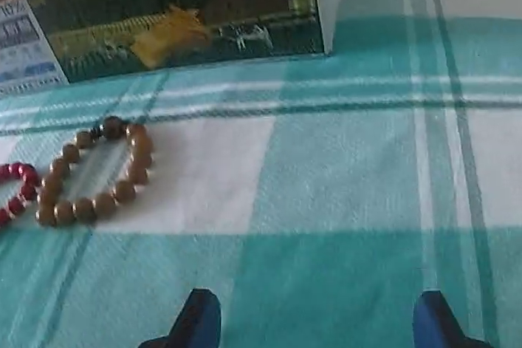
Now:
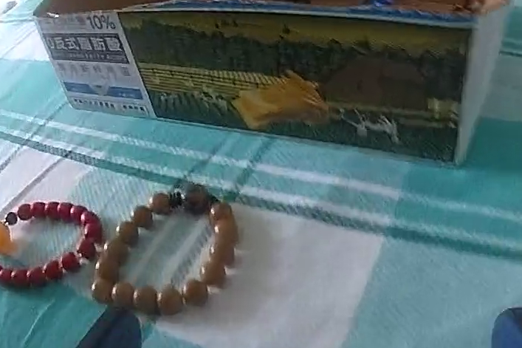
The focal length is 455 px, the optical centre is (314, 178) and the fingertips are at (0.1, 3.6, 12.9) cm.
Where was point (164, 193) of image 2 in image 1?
[85, 130]
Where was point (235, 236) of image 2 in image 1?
[150, 145]
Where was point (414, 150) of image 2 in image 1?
[288, 49]
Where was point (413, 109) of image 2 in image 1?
[278, 12]
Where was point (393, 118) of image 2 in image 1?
[264, 25]
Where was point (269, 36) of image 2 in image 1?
out of view
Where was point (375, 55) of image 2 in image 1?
out of view
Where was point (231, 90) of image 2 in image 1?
[127, 37]
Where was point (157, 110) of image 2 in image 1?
[69, 76]
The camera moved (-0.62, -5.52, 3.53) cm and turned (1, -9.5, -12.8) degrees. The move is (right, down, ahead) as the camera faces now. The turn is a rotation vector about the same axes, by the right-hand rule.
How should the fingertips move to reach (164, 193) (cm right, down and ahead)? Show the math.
Match in image 1: (85, 130)
Lens distortion: too large to triangulate
Depth ≈ 22.2 cm
Right of the camera ≈ -7.6 cm
Down from the camera ≈ 0.8 cm
From the fingertips = (right, down, depth) - fingertips = (-7.6, 0.8, 22.2) - (0.1, 3.6, 12.9) = (-7.7, -2.8, 9.3) cm
Is that point where the fingertips would close? no
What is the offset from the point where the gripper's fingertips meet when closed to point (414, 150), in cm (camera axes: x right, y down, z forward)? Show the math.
Match in image 1: (288, 49)
Lens distortion: small
With the camera's turn undone = (288, 49) rotated by (-1, 9.5, 12.8) degrees = (392, 62)
Shift in y = 62 - 150 = -88 px
Pixels from centre = 62 - 178 = -116 px
Depth = (focal length * move down - pixels from centre * move ahead) / shift = (455 * (-5.52) - (-116) * 3.53) / (-88) = (-2511.6 - (-409.48)) / (-88) = -2102.12 / (-88) = 23.9 cm
Right of the camera = (x - centre x) * depth / focal length = (414 - 314) * 23.9 / 455 = 5.3 cm
Down from the camera = (y - centre y) * depth / focal length = (150 - 178) * 23.9 / 455 = -1.5 cm
From the fingertips = (right, down, depth) - fingertips = (5.3, -1.5, 23.9) - (0.1, 3.6, 12.9) = (5.2, -5.1, 11.0) cm
Is that point where the fingertips would close? no
